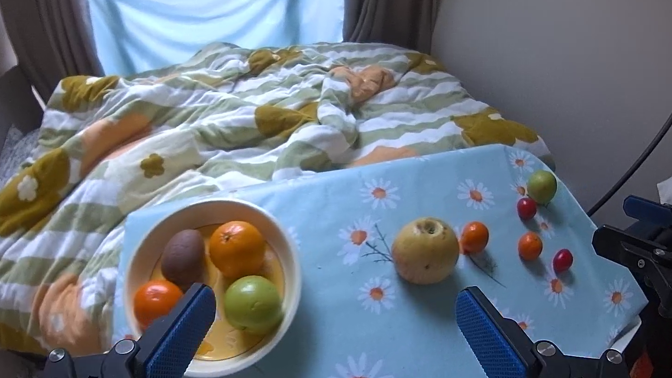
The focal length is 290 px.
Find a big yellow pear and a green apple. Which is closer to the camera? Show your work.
Big yellow pear: pixel (425, 250), depth ≈ 26.4 cm
Green apple: pixel (253, 304), depth ≈ 22.3 cm
Depths: 22.3 < 26.4
Closer: green apple
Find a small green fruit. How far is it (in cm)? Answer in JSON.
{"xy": [542, 186], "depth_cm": 35.4}
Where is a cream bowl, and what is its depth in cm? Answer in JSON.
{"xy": [293, 264], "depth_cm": 27.3}
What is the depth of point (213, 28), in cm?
113.3
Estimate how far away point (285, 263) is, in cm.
28.9
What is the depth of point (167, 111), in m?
0.738
